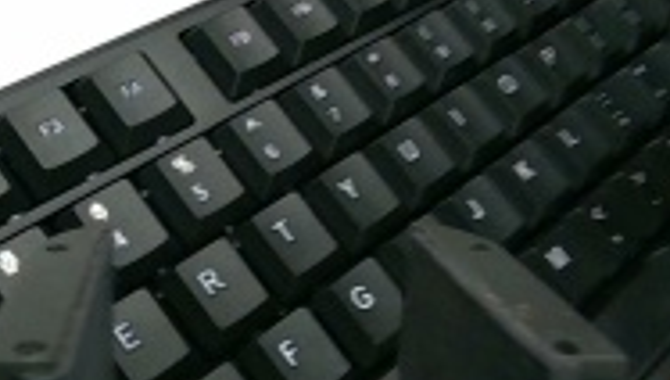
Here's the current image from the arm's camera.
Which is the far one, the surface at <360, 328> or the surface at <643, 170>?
The surface at <643, 170>
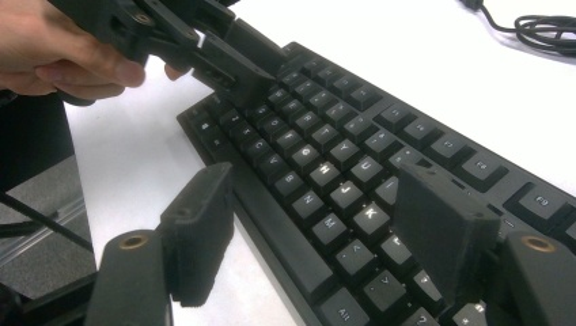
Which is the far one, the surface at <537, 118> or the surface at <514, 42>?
The surface at <514, 42>
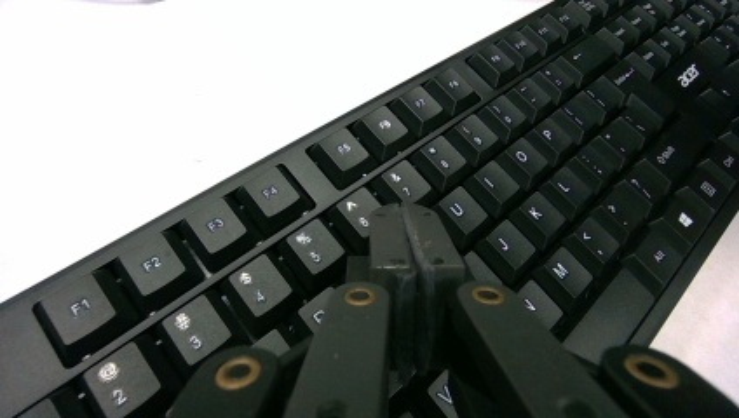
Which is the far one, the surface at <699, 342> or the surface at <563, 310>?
The surface at <699, 342>
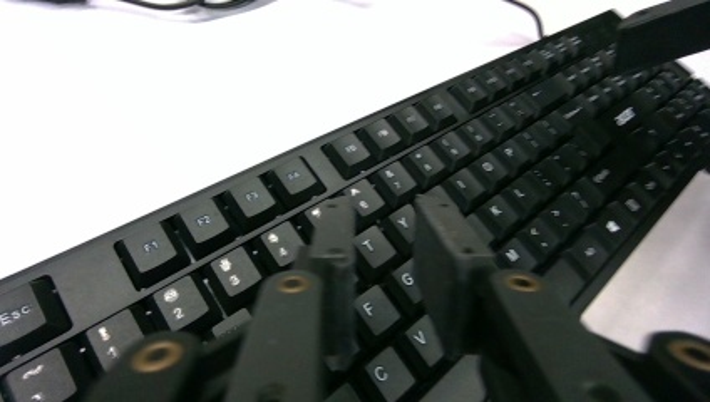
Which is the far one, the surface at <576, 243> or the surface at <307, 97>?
The surface at <307, 97>
